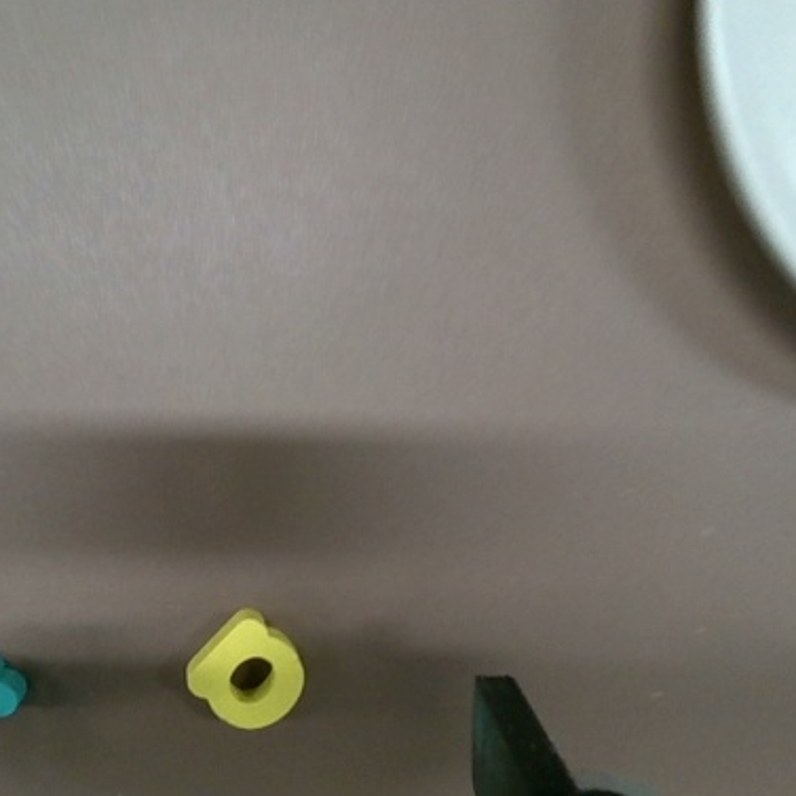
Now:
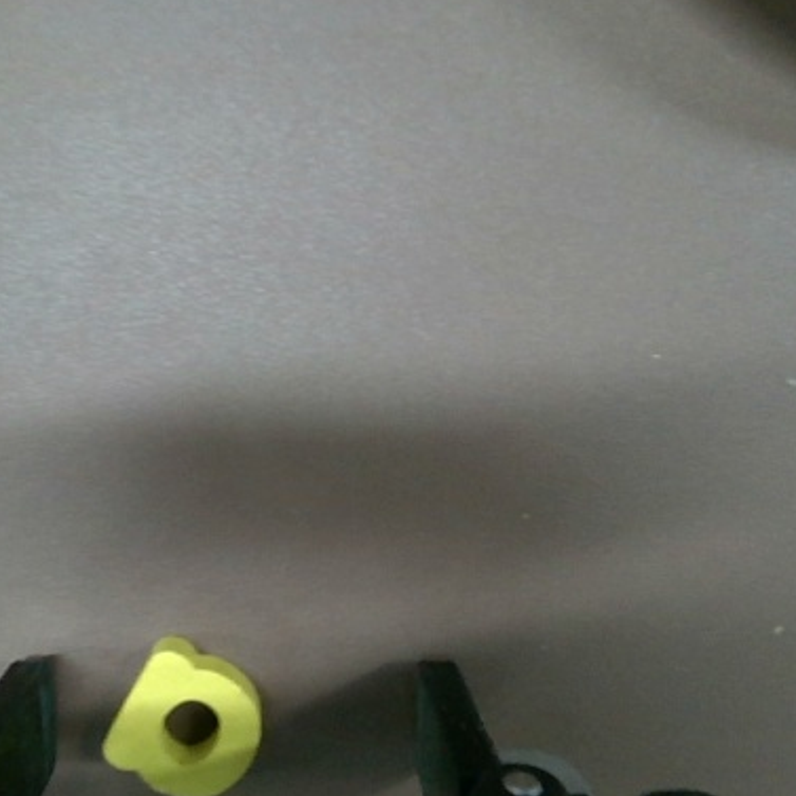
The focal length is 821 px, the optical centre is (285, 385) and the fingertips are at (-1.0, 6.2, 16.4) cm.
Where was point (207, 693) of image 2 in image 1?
[271, 654]
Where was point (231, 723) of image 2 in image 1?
[283, 677]
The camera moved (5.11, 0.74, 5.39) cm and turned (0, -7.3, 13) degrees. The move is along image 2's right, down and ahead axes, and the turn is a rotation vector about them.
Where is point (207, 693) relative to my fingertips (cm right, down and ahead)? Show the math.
In image 1: (271, 654)
Lens distortion: small
With the camera's turn undone = (271, 654) rotated by (0, 7.3, -13) degrees = (437, 641)
Disparity in x = 437 − 207 = 230 px
Pixels from centre = 437 − 285 = 152 px
Depth = (focal length × move right − pixels from centre × move ahead) ÷ disparity = (821 × 5.11 − 152 × 5.39) ÷ 230 = (4195.31 − 819.28) ÷ 230 = 3376.03 ÷ 230 = 14.7 cm
Right of the camera = (x − centre x) × depth ÷ focal length = (207 − 285) × 14.7 ÷ 821 = -1.4 cm
Down from the camera = (y − centre y) × depth ÷ focal length = (693 − 385) × 14.7 ÷ 821 = 5.5 cm
From the fingertips = (right, down, depth) − fingertips = (-1.4, 5.5, 14.7) − (-1.0, 6.2, 16.4) = (-0.4, -0.7, -1.7) cm
Between the fingers? yes
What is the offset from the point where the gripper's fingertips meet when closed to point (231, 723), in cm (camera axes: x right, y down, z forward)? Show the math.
In image 1: (283, 677)
Lens distortion: small
With the camera's turn undone = (283, 677) rotated by (0, 7.3, -13) degrees = (454, 662)
Disparity in x = 454 − 231 = 223 px
Pixels from centre = 454 − 285 = 169 px
Depth = (focal length × move right − pixels from centre × move ahead) ÷ disparity = (821 × 5.11 − 169 × 5.39) ÷ 223 = (4195.31 − 910.91) ÷ 223 = 3284.4 ÷ 223 = 14.7 cm
Right of the camera = (x − centre x) × depth ÷ focal length = (231 − 285) × 14.7 ÷ 821 = -1.0 cm
Down from the camera = (y − centre y) × depth ÷ focal length = (723 − 385) × 14.7 ÷ 821 = 6.1 cm
From the fingertips = (right, down, depth) − fingertips = (-1.0, 6.1, 14.7) − (-1.0, 6.2, 16.4) = (0.0, -0.1, -1.7) cm
Between the fingers? yes
